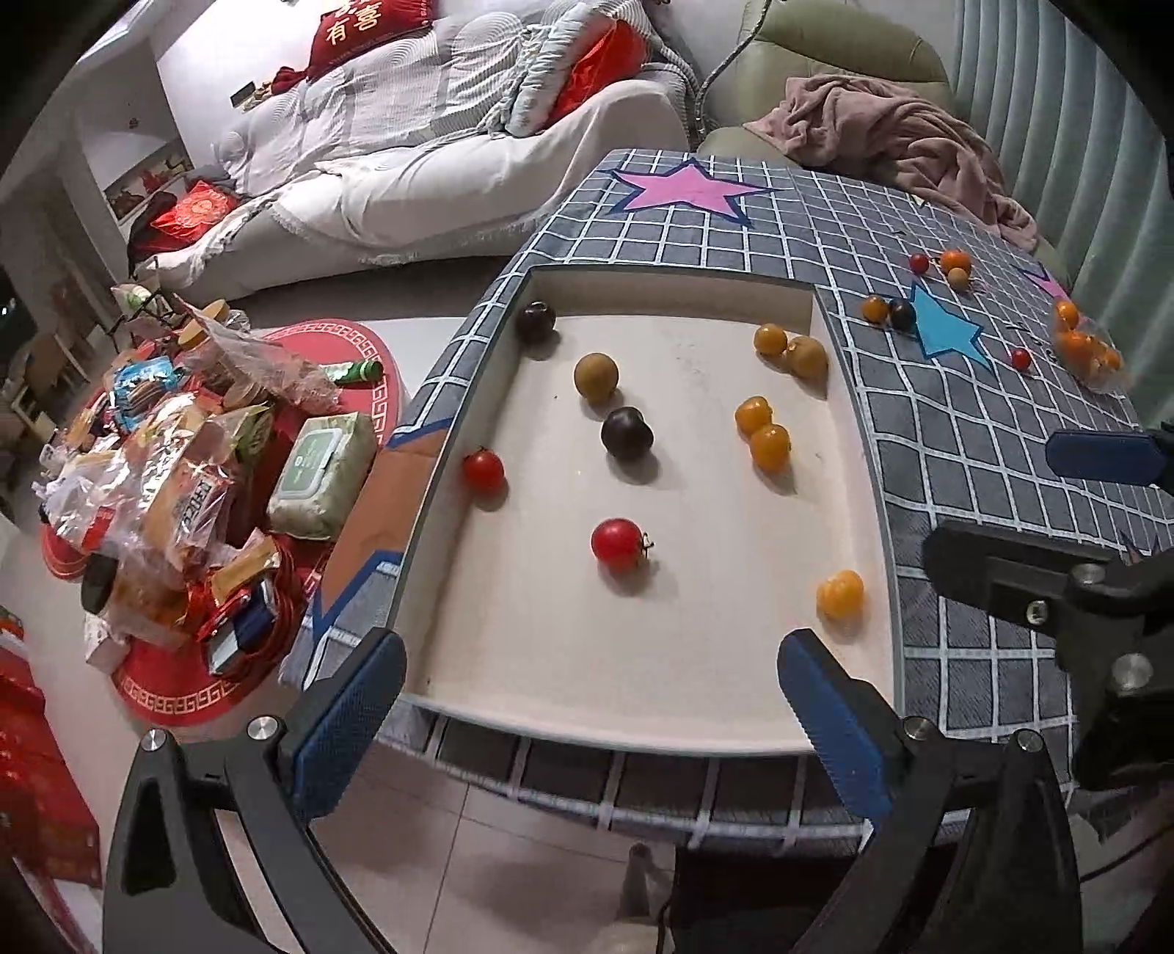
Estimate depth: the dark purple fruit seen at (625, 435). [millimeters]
223 mm
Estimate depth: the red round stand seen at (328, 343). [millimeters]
675 mm
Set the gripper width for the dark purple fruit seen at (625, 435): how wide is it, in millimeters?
24 mm
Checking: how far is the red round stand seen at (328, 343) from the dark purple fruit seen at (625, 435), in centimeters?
71.2 cm
